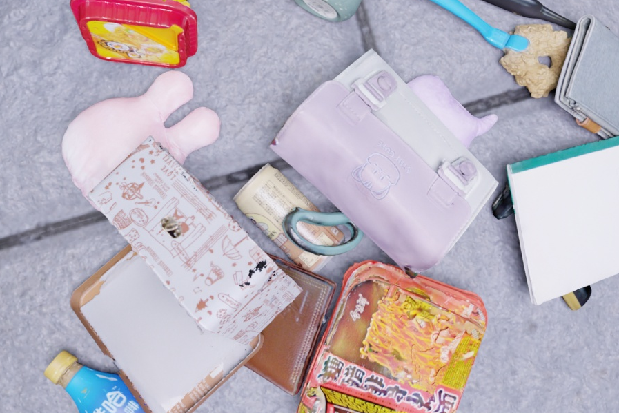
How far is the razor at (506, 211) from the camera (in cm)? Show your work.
Edges: (497, 196), (584, 304)
Physical size across the view ≈ 15.4 cm
Apparent size = √((584 − 497)² + (304 − 196)²) = 139 px
Focal length ≈ 630 px
Distance from the camera = focal length × physical size / apparent size = 630 × 15.4 / 139 = 69.8 cm
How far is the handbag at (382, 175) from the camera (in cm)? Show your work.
Edges: (313, 91), (461, 237)
Physical size across the view ≈ 20.9 cm
Apparent size = √((461 − 313)² + (237 − 91)²) = 208 px
Distance from the camera = focal length × physical size / apparent size = 630 × 20.9 / 208 = 63.3 cm
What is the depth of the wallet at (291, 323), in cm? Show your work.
Edges: (304, 269), (264, 378)
Physical size across the view ≈ 11.9 cm
Apparent size = √((304 − 264)² + (378 − 269)²) = 116 px
Distance from the camera = focal length × physical size / apparent size = 630 × 11.9 / 116 = 64.6 cm
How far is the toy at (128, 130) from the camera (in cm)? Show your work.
Edges: (72, 180), (216, 114)
Physical size across the view ≈ 16.5 cm
Apparent size = √((216 − 72)² + (180 − 114)²) = 158 px
Distance from the camera = focal length × physical size / apparent size = 630 × 16.5 / 158 = 65.8 cm
